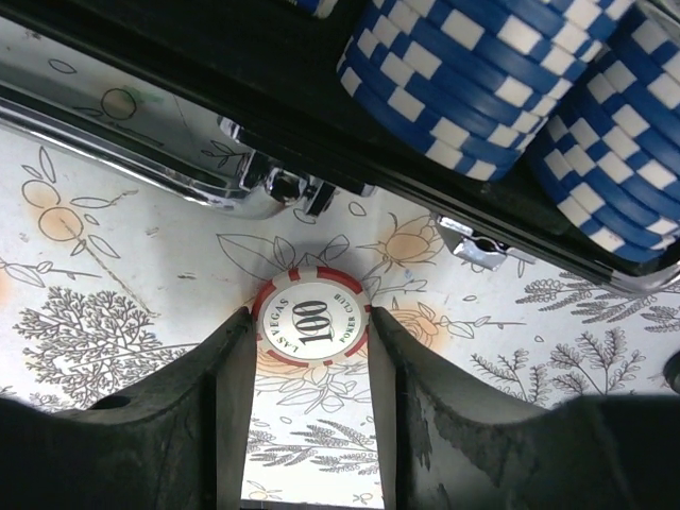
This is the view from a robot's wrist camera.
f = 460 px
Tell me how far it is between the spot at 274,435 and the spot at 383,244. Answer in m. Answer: About 0.100 metres
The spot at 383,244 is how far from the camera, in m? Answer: About 0.144 metres
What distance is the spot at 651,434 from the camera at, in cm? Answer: About 3.3 centimetres
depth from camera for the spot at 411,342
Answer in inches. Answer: About 4.3 inches
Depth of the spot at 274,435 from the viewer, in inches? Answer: About 7.5 inches
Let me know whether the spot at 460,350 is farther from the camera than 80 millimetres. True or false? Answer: True
